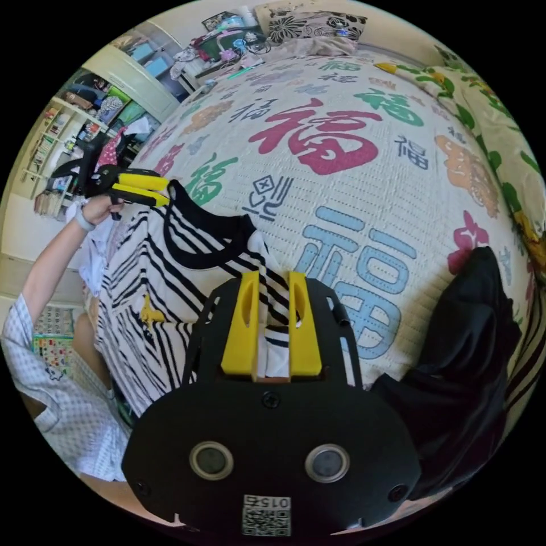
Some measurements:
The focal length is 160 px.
The difference in camera distance, the spot at (x=168, y=159) minus the spot at (x=317, y=173), is five inches.
The difference in camera distance, the spot at (x=169, y=383) minus the spot at (x=275, y=364), is two inches.
As the crow flies, the spot at (x=273, y=313) to the spot at (x=317, y=173) is seven inches.
In camera coordinates, the spot at (x=247, y=189) has a depth of eight inches.
Along the camera's viewing axis, the spot at (x=341, y=211) is six inches out.
